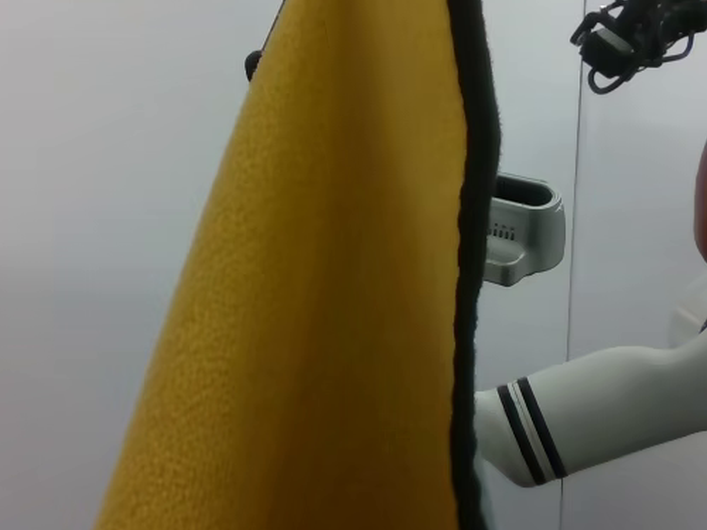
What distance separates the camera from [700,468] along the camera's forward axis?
991 millimetres

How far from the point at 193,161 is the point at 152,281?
0.399 ft

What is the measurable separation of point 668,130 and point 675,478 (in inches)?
15.68

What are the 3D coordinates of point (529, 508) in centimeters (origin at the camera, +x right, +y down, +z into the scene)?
(18.9, 26.2, 94.5)

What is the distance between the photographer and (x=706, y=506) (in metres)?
0.987

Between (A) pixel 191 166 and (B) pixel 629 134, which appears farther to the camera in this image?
(B) pixel 629 134

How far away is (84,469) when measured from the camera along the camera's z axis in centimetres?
75.4

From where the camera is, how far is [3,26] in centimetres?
80.2

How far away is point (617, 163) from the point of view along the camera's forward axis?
1.002m

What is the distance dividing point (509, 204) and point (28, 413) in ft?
1.755

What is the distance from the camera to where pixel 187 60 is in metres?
0.830

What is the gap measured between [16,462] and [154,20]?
431 mm

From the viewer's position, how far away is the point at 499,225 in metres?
0.393

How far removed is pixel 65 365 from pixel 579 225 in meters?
0.572

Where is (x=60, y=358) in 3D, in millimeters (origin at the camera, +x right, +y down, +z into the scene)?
(-263, 84, 766)

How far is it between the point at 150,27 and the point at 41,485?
0.437m

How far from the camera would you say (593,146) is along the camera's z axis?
0.996 meters

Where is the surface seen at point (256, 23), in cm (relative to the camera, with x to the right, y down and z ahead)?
(-9.6, -24.0, 84.9)

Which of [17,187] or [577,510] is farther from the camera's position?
[577,510]

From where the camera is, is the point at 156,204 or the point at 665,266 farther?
the point at 665,266

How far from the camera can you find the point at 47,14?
0.812 metres
